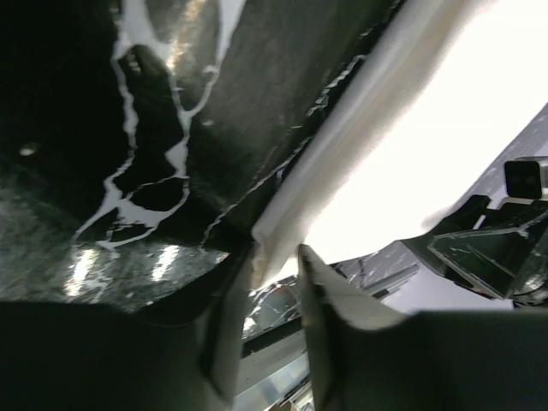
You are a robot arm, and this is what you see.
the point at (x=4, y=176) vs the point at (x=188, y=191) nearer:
The point at (x=4, y=176)
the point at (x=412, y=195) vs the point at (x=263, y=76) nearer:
The point at (x=263, y=76)
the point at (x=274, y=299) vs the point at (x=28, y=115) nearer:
The point at (x=28, y=115)
